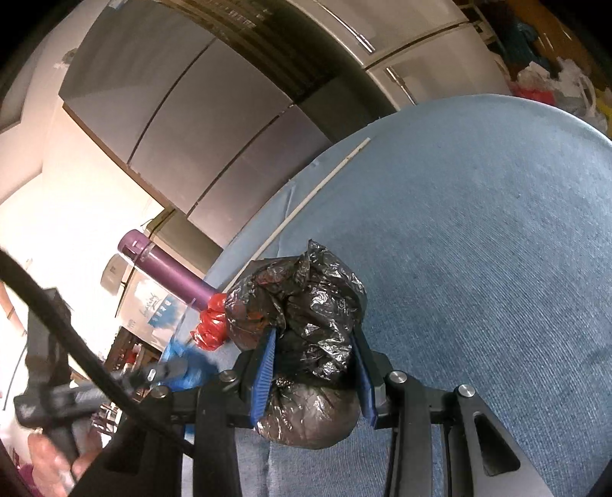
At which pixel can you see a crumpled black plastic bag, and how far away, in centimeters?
303,305, 11.8cm
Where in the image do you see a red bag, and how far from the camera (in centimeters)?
210,321, 26.8cm
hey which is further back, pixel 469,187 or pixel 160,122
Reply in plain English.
The farther one is pixel 160,122.
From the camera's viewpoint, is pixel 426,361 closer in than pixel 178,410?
no
